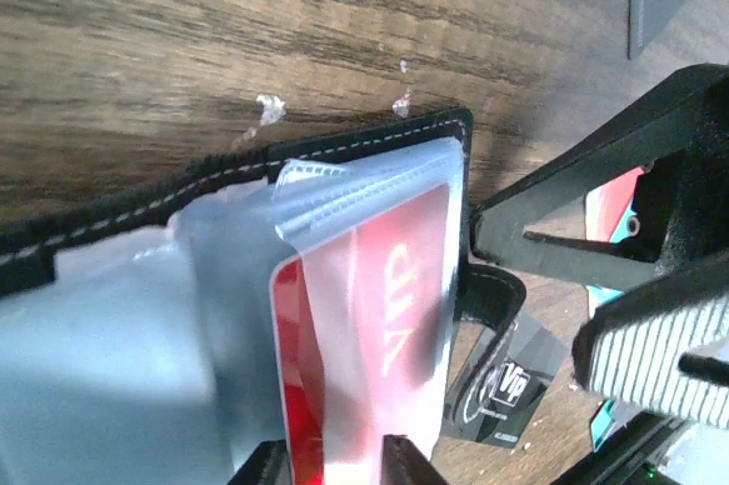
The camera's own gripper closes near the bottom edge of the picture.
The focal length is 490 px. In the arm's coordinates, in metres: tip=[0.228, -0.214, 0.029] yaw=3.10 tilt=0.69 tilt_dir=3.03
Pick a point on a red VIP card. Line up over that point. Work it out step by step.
Red VIP card: pixel (358, 300)
Where the gripper would land: (322, 454)
Offset right in the image ≈ 0.013 m
Offset up in the image ≈ 0.030 m
Image right, in the arm's axes = (cos(yaw), sin(yaw)) = (cos(3.10), sin(3.10)) = (-0.999, 0.042)
Image up, in the arm's axes = (-sin(yaw), cos(yaw)) = (-0.042, -0.999)
Move = offset right × image right + offset up × image up = 0.013 × (-0.999, 0.042) + 0.030 × (-0.042, -0.999) = (-0.014, -0.029) m
Goal = tip + move = (0.228, -0.214) + (-0.014, -0.029) = (0.214, -0.243) m
Length of the move = √((-0.014)² + (-0.029)²) = 0.032 m
Lined up before the move (within 0.02 m)? 0.032 ≥ 0.02, so no
